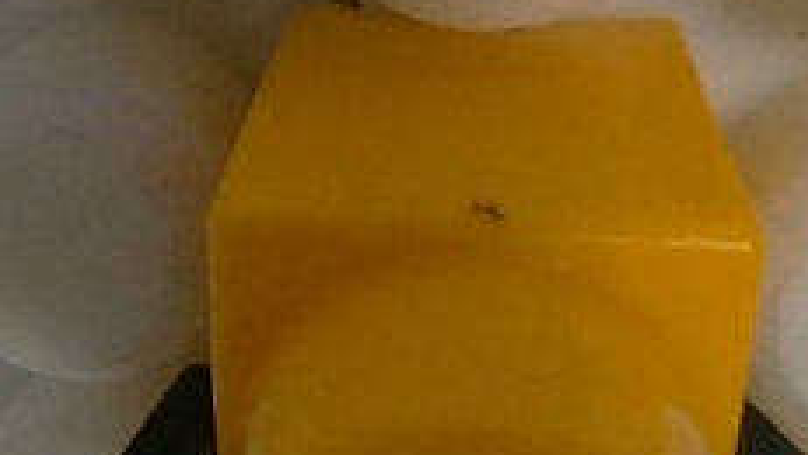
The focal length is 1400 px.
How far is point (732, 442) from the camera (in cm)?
8.1
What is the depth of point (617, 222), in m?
0.07
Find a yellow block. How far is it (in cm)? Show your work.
Location: (484, 239)
Edges: (218, 428), (732, 438)
Size in the image = √((732 - 218)² + (438 - 428)²) = 514 px
Actual size ≈ 2.9 cm
Distance = focal length · actual size / size in the image = 1400 · 2.9 / 514 = 7.9 cm
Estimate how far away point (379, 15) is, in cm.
10.0
